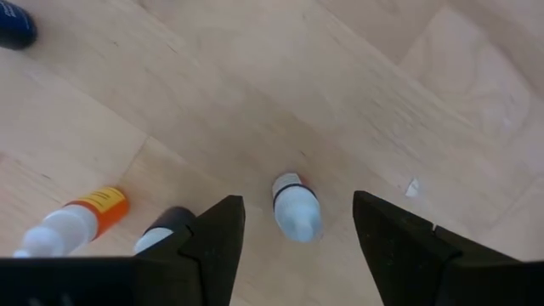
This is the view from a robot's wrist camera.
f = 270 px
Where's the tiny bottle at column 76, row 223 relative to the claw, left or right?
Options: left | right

left

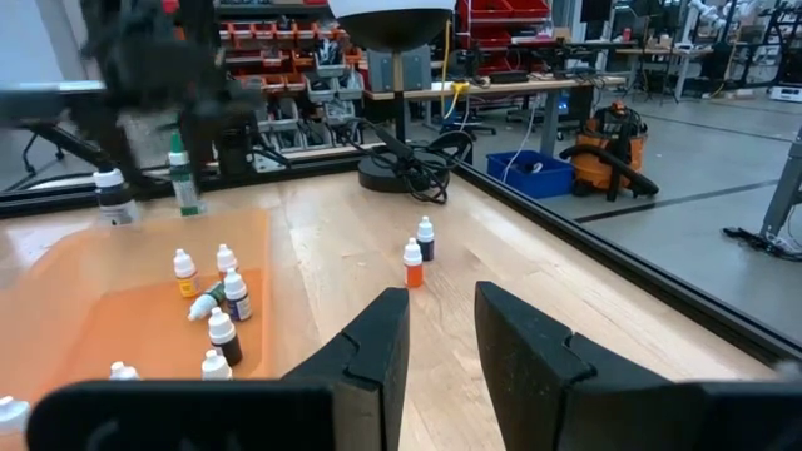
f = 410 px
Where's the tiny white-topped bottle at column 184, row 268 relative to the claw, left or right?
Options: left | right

left

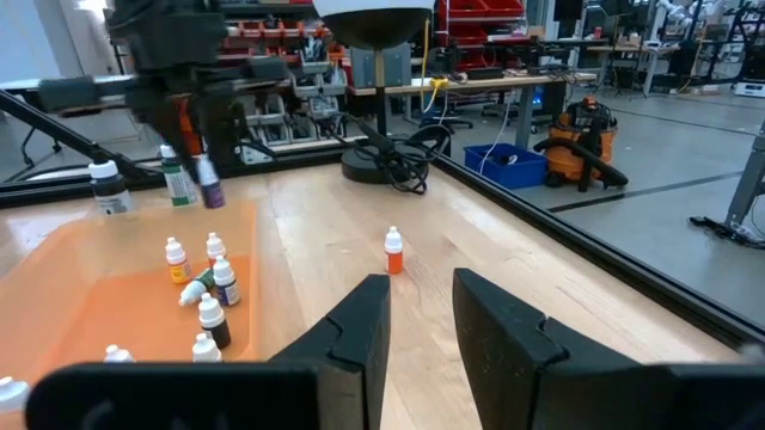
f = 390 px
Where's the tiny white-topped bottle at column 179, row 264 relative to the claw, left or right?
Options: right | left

left

